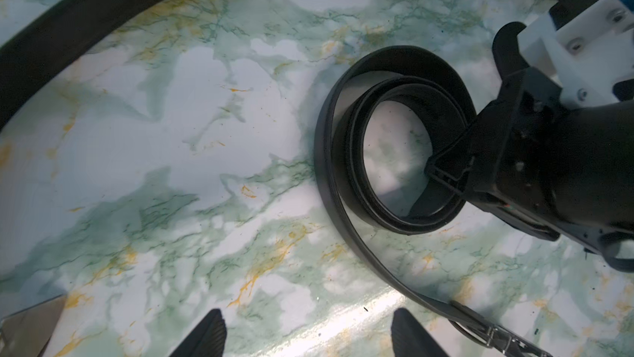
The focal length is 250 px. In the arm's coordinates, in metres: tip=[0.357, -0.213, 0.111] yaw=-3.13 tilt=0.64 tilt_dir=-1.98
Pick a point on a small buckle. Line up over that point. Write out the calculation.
Small buckle: at (517, 344)
Going straight down, the gripper lands at: (265, 267)
Gap right in the picture ≈ 0.201 m
Gap up in the picture ≈ -0.063 m
Picture right, in the arm's axes = (cos(yaw), sin(yaw)) = (cos(-3.13), sin(-3.13)) = (-1.000, -0.012)
Picture up, in the arm's axes = (-sin(yaw), cos(yaw)) = (0.012, -1.000)
Move = gap right × picture right + gap up × picture up = 0.201 × (-1.000, -0.012) + (-0.063) × (0.012, -1.000) = (-0.202, 0.061) m
Target = tip + move = (0.357, -0.213) + (-0.202, 0.061) = (0.155, -0.152) m
Length of the move = √((-0.202)² + 0.061²) = 0.211 m
Lined up already (within 0.02 m)? 0.211 ≥ 0.02, so no
